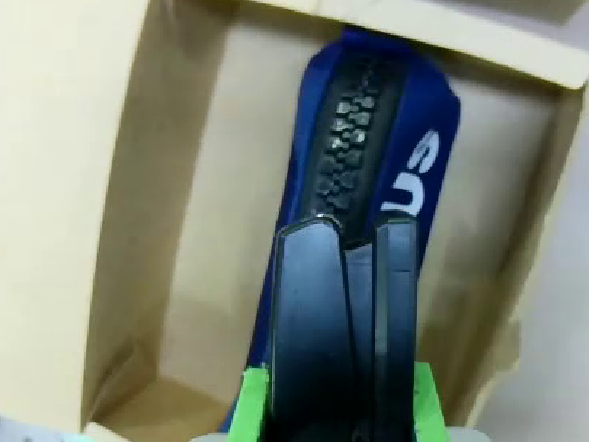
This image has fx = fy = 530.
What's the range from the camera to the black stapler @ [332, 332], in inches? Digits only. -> 5
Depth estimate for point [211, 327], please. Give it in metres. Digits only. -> 0.32
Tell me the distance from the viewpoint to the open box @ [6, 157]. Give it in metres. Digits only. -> 0.23
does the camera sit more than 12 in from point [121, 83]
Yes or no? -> no
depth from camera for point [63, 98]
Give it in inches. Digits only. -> 9
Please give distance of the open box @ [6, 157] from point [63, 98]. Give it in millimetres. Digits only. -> 42
